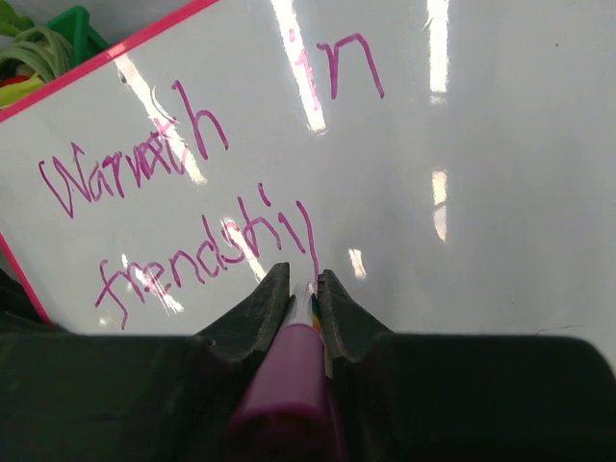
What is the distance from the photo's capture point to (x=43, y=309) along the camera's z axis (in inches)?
10.65

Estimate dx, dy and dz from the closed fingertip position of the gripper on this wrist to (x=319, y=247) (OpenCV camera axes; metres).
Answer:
(0.008, -0.008, 0.065)

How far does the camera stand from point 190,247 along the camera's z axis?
0.763 ft

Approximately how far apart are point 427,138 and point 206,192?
0.414ft

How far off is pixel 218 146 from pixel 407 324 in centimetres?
14.7

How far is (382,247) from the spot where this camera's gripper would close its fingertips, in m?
0.07

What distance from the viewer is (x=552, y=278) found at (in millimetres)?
192

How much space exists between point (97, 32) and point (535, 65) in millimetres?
648

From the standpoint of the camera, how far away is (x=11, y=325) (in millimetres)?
248

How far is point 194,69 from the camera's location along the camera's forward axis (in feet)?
0.67

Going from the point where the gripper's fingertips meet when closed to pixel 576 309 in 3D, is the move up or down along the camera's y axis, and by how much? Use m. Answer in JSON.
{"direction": "down", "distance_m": 0.023}

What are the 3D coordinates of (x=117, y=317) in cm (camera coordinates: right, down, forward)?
(-13.2, 6.0, 25.9)

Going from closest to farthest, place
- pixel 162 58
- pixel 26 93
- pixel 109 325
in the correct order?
pixel 162 58 → pixel 109 325 → pixel 26 93

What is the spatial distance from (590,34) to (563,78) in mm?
19

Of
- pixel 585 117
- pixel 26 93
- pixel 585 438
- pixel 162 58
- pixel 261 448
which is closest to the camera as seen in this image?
pixel 585 438

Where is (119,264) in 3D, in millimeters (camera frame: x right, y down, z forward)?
(-125, 22, 247)

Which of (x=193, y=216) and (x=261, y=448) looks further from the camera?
(x=193, y=216)

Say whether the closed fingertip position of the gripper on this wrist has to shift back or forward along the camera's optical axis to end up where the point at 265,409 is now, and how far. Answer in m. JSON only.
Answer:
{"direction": "back", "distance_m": 0.092}

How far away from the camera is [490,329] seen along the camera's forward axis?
0.21 m

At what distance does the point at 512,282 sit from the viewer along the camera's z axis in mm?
197

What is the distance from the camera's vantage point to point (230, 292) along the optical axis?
0.23 meters

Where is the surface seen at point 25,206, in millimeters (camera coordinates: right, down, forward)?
(-190, -16, 249)

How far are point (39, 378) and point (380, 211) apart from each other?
18.2 centimetres

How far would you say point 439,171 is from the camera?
0.626 ft

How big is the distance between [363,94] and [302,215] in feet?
0.23

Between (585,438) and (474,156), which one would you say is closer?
(585,438)

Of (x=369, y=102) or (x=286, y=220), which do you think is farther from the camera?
(x=286, y=220)
